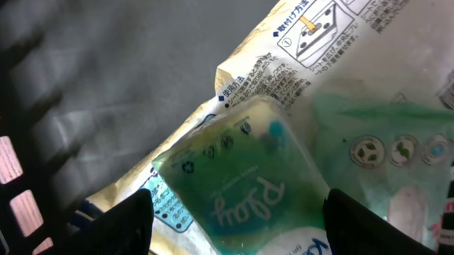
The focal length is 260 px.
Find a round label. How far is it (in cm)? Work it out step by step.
Location: (368, 151)
Opposite edges: (356, 140), (380, 164)
Apparent size = √((380 - 356)² + (164 - 140)²) = 34 px
Real size ≈ 1.4 cm
Distance = focal length · real size / apparent size = 260 · 1.4 / 34 = 10.7 cm
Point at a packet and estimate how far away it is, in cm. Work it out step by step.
Location: (238, 171)
Opposite edges: (202, 227), (312, 161)
Apparent size = √((312 - 202)² + (227 - 161)²) = 128 px
Real size ≈ 4.8 cm
Distance = focal length · real size / apparent size = 260 · 4.8 / 128 = 9.8 cm
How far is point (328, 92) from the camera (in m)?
0.122
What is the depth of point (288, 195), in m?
0.092
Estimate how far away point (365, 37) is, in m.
0.117
